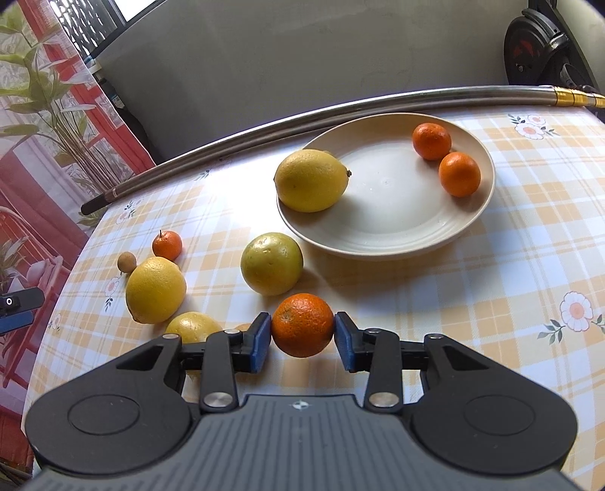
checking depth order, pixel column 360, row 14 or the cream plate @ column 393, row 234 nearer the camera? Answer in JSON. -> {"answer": "cream plate @ column 393, row 234"}
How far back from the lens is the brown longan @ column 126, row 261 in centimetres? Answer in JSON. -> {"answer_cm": 30.2}
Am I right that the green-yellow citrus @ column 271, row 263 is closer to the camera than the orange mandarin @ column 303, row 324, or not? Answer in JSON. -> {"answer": false}
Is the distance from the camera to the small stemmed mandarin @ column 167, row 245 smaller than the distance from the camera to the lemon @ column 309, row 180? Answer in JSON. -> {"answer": false}
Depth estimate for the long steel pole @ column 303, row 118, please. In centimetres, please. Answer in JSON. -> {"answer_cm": 35.2}
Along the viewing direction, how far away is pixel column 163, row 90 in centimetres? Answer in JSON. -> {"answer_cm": 122.0}
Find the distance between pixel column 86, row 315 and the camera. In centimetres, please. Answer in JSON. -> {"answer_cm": 29.9}
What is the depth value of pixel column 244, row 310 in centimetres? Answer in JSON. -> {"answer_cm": 21.9}
